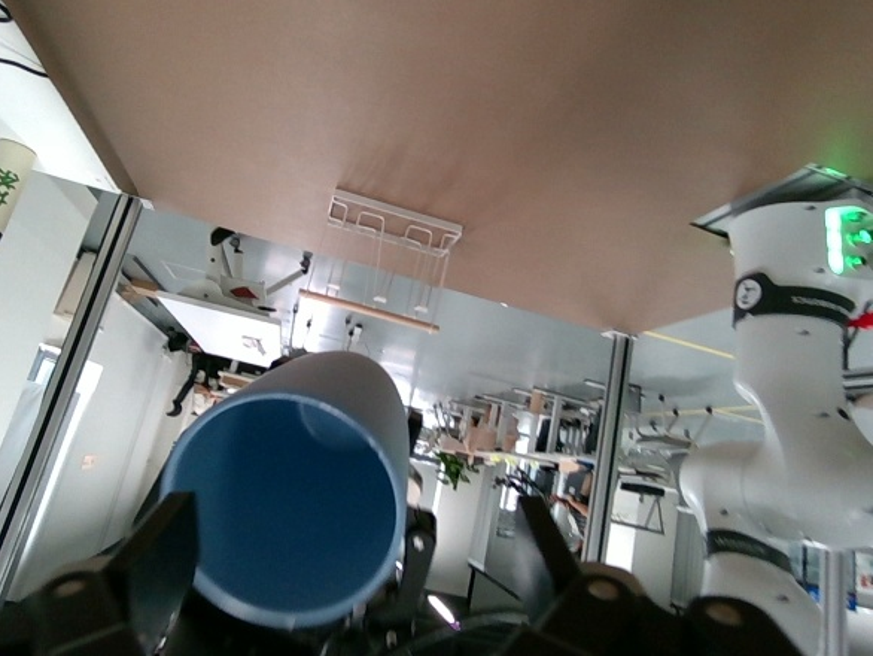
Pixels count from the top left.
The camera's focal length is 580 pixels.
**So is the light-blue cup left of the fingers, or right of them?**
left

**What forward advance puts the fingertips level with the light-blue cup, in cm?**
8.8

